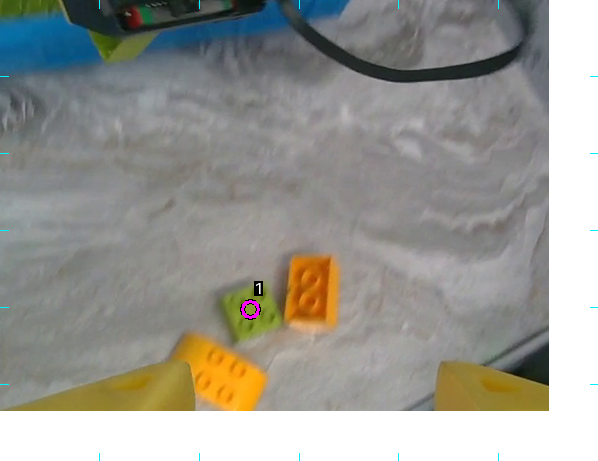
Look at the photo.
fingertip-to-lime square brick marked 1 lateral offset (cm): 4 to the left
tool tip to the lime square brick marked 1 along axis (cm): 19
